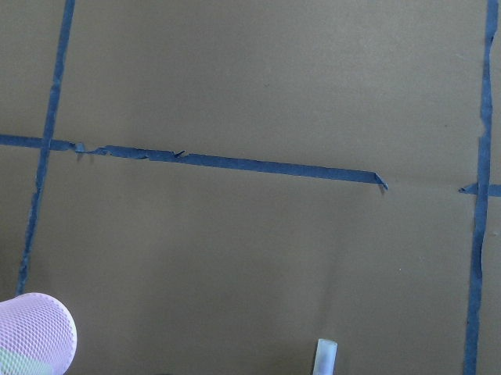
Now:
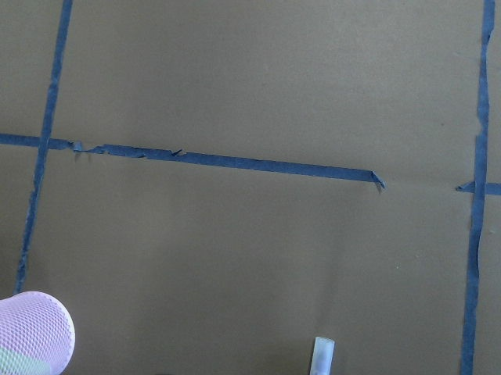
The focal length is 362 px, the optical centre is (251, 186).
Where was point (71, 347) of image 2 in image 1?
[73, 348]
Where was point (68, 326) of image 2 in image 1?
[70, 328]
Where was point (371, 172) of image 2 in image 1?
[374, 173]
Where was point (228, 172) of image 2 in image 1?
[231, 173]
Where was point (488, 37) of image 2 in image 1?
[492, 38]
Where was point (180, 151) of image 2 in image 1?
[182, 153]
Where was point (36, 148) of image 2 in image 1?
[38, 150]
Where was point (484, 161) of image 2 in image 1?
[487, 163]
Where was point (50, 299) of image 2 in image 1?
[52, 301]
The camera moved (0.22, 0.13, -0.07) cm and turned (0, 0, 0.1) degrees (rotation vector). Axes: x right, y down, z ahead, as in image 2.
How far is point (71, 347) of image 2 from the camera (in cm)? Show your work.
Match in image 1: (73, 348)
Lens distortion: small
Without the rotation = (73, 348) rotated by (0, 0, -0.1) degrees = (73, 348)
Disparity in x = 73 - 71 = 2 px, too small to triangulate
Depth ~ 32.2 cm
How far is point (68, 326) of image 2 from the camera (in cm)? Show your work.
Match in image 1: (70, 328)
Lens distortion: small
Without the rotation = (70, 328) rotated by (0, 0, -0.1) degrees = (70, 328)
Disparity in x = 70 - 68 = 2 px, too small to triangulate
Depth ~ 32.3 cm
